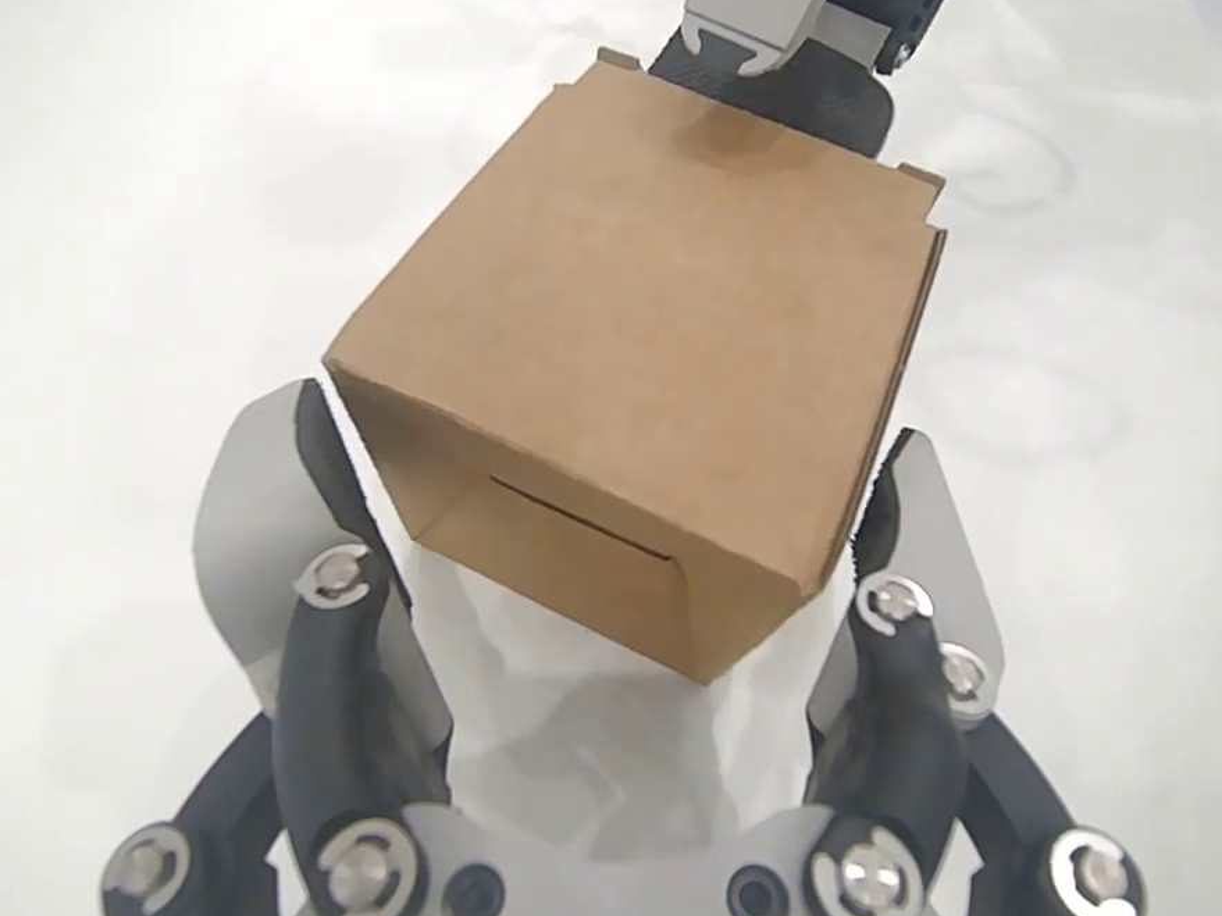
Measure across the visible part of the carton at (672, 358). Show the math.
Actual span ≈ 8.2 cm
Endpoints: (423, 234), (873, 459)
Span in pixels = sqrt((873 - 423)^2 + (459 - 234)^2) = 503 px
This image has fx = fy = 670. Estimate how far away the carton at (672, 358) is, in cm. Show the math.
Depth = focal length * actual span / span in pixels = 670 * 8.2 / 503 = 10.9 cm
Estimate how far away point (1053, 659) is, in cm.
16.3
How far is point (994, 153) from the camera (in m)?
0.27
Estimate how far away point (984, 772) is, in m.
0.08
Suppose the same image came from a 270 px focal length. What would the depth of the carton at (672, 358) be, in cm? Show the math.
Depth = focal length * actual span / span in pixels = 270 * 8.2 / 503 = 4.4 cm
